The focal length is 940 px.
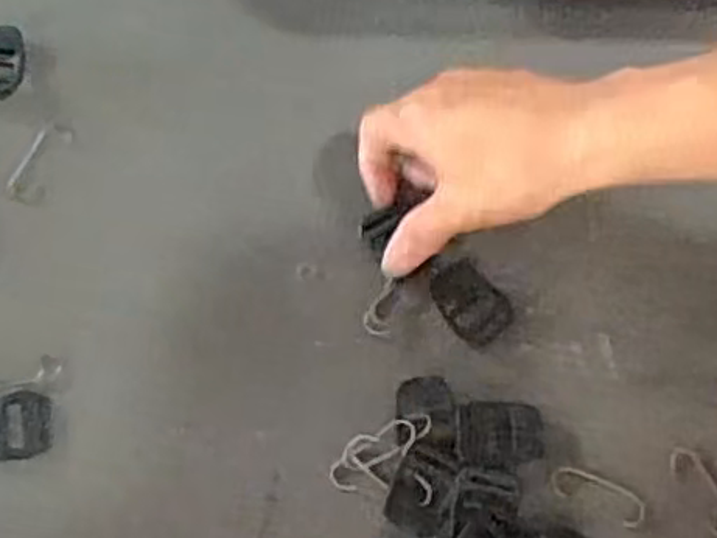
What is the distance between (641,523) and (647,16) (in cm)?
25.1

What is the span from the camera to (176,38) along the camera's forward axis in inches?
18.83

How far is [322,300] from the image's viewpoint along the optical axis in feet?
1.441

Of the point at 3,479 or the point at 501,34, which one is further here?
the point at 501,34

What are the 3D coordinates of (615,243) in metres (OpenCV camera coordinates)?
(0.121, -0.012, 0.449)

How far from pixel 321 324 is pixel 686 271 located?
17.3 cm

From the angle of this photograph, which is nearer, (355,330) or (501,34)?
(355,330)

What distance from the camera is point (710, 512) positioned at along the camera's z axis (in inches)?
16.41

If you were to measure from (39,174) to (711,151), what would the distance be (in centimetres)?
30.4

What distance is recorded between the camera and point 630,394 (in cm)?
43.1

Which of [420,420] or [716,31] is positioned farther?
[716,31]

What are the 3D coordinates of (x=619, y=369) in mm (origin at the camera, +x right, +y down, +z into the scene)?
(119, 46, 434)

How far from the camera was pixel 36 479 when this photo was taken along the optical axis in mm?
416

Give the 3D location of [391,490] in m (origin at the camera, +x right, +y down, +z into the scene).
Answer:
(0.014, 0.097, 0.414)

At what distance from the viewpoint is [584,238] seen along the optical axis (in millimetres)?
449

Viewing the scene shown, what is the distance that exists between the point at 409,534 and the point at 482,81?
0.195 m

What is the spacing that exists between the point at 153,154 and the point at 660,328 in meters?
0.255

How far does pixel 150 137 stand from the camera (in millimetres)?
463

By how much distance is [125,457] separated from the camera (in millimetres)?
420

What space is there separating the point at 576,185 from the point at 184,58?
221 mm

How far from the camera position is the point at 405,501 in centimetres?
41.2
